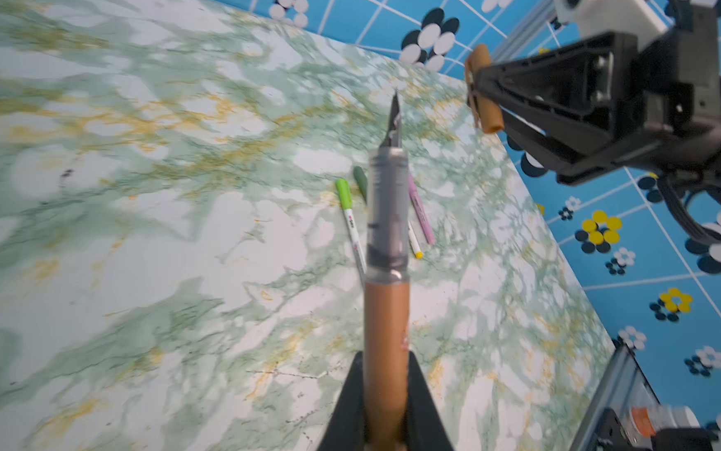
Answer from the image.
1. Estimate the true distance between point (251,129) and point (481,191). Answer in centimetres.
43.3 centimetres
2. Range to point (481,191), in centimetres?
54.3 centimetres
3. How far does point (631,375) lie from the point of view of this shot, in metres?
0.550 metres
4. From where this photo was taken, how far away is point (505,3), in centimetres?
58.2 centimetres
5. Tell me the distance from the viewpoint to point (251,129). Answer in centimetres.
33.2 centimetres
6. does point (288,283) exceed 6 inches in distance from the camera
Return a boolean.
true
